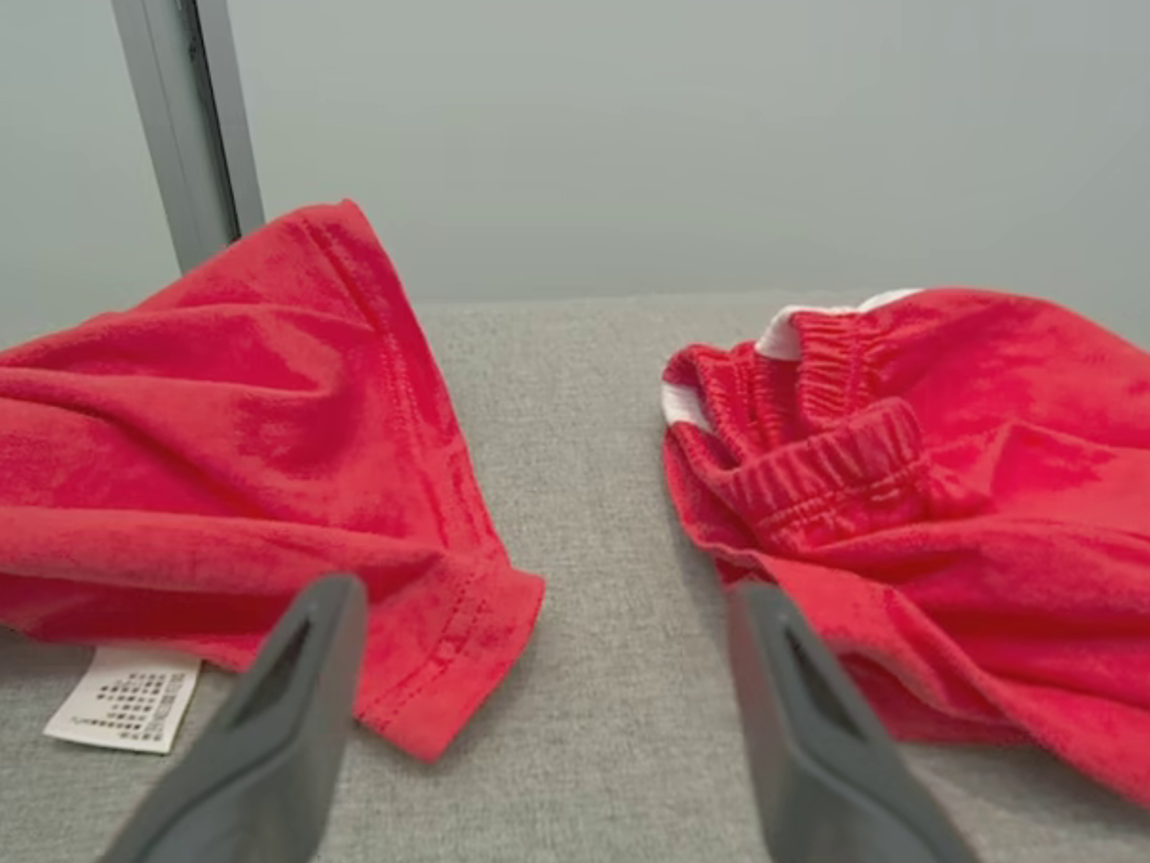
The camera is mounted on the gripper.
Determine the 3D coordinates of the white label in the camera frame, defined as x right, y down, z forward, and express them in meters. (-0.092, 0.031, 0.198)
